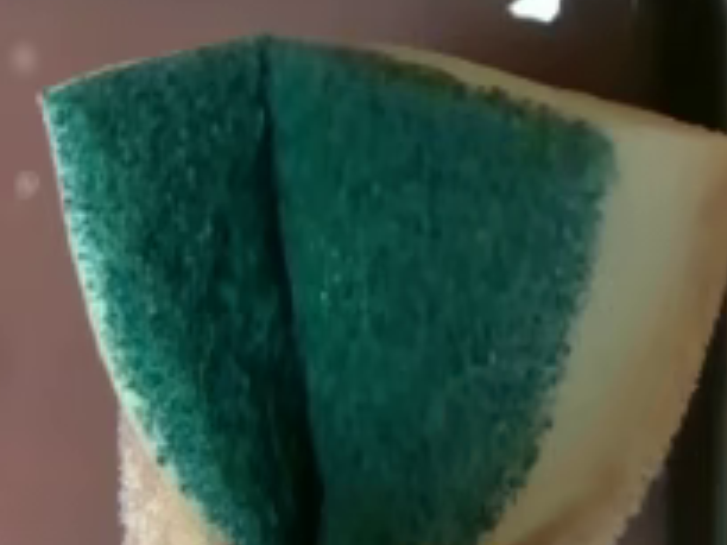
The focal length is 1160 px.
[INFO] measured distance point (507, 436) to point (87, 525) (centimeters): 15.1
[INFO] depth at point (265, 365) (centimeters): 8.6
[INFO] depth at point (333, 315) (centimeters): 8.7
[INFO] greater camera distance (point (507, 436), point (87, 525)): point (87, 525)
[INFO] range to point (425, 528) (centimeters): 8.6
